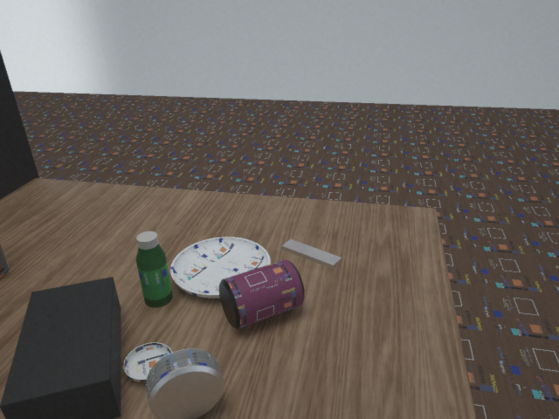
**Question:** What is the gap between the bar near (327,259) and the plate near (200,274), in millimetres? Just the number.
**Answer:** 42

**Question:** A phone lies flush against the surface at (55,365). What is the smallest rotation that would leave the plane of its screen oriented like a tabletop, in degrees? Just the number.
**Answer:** 0

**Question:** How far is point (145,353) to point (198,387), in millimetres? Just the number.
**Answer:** 145

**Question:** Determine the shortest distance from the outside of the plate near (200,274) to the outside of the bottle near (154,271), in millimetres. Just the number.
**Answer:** 8

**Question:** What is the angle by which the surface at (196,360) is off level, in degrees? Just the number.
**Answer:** 22

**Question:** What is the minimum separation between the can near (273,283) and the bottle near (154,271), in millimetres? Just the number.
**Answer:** 87

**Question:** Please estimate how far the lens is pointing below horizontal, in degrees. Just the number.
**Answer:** 29

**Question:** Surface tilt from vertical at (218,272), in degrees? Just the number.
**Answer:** 90

